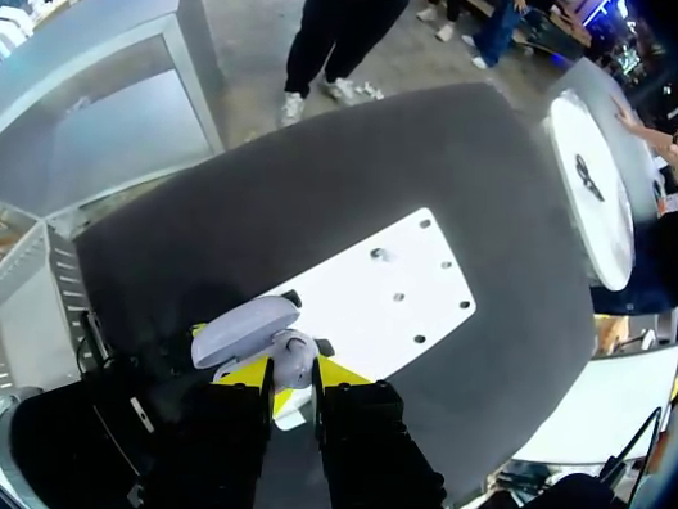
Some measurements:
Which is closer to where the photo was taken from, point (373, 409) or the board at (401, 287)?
Point (373, 409) is nearer.

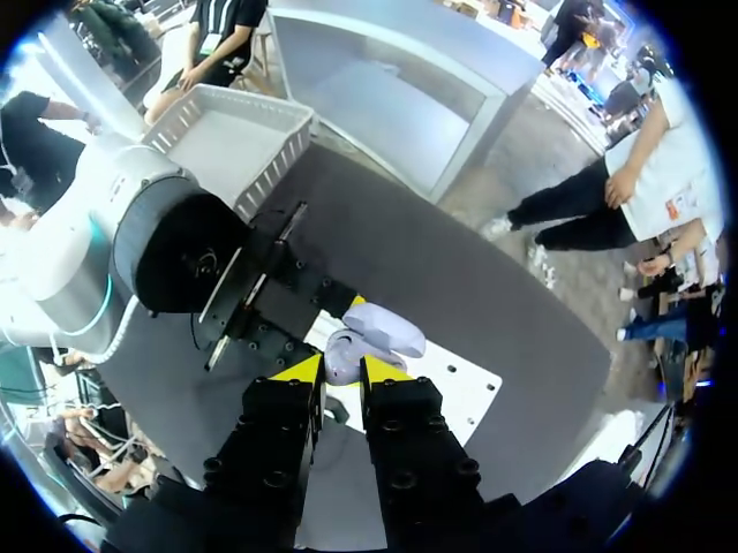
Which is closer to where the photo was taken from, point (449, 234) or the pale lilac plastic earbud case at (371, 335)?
The pale lilac plastic earbud case at (371, 335) is nearer.

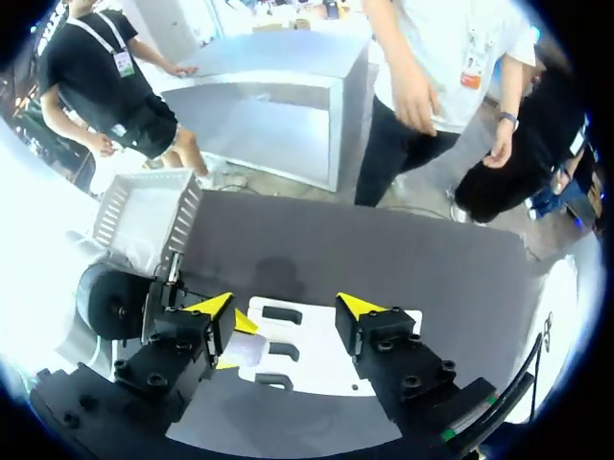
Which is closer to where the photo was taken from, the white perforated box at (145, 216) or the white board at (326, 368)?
The white board is nearer.

